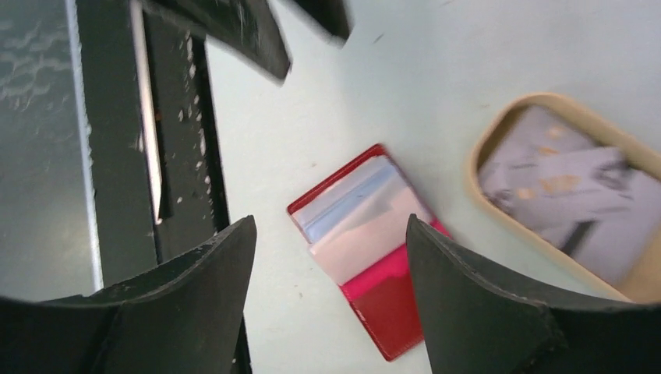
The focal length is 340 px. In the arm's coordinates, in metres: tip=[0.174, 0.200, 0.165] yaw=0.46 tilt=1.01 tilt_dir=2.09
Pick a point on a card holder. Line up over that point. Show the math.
Card holder: at (350, 216)
Going straight down, the gripper lands at: (347, 225)
Error right in the picture ~ 0.003 m
Error up in the picture ~ 0.008 m
Picture right, in the arm's axes = (cos(yaw), sin(yaw)) = (cos(0.46), sin(0.46)) = (0.896, 0.444)
Picture up, in the arm's axes = (-sin(yaw), cos(yaw)) = (-0.444, 0.896)
Move = error right * picture right + error up * picture up = 0.003 * (0.896, 0.444) + 0.008 * (-0.444, 0.896) = (-0.001, 0.009) m
Target = tip + move = (0.174, 0.200) + (-0.001, 0.009) = (0.173, 0.209) m
Length of the move = sqrt((-0.001)**2 + 0.009**2) = 0.009 m
Already lined up (within 0.02 m)? 0.009 < 0.02, so yes
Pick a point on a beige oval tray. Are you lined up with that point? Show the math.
Beige oval tray: at (639, 290)
Going straight down, the gripper lands at: (347, 225)
Error right in the picture ~ 0.225 m
Error up in the picture ~ -0.050 m
Picture right, in the arm's axes = (cos(yaw), sin(yaw)) = (cos(0.46), sin(0.46)) = (0.896, 0.444)
Picture up, in the arm's axes = (-sin(yaw), cos(yaw)) = (-0.444, 0.896)
Move = error right * picture right + error up * picture up = 0.225 * (0.896, 0.444) + (-0.050) * (-0.444, 0.896) = (0.224, 0.055) m
Target = tip + move = (0.174, 0.200) + (0.224, 0.055) = (0.398, 0.255) m
Length of the move = sqrt(0.224**2 + 0.055**2) = 0.231 m
Lined up (within 0.02 m)? 0.231 >= 0.02, so no
